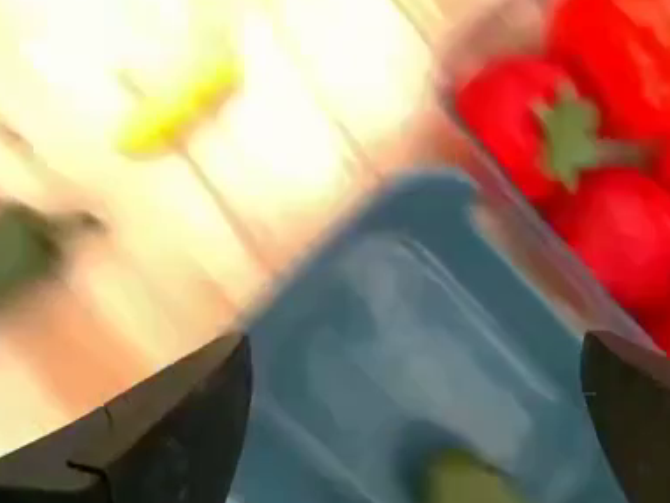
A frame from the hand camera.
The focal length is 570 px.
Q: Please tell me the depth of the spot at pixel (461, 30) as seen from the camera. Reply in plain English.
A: The camera sees the spot at pixel (461, 30) at a depth of 11.5 in.
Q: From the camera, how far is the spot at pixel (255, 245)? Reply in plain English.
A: Seen from the camera, the spot at pixel (255, 245) lies at a depth of 10.8 in.
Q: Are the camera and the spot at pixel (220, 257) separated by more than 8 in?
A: yes
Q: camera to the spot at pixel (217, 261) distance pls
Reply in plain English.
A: The estimated depth of the spot at pixel (217, 261) from the camera is 10.7 in.
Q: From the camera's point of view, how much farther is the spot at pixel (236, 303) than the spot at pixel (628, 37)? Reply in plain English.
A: Along the depth axis, the spot at pixel (236, 303) lies beyond the spot at pixel (628, 37) by 2.0 in.
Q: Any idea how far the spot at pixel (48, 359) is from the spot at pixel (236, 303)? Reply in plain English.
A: The Euclidean distance from the spot at pixel (48, 359) to the spot at pixel (236, 303) measures 3.4 in.
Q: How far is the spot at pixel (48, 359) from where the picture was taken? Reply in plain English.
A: The camera is separated from the spot at pixel (48, 359) by 10.3 in.
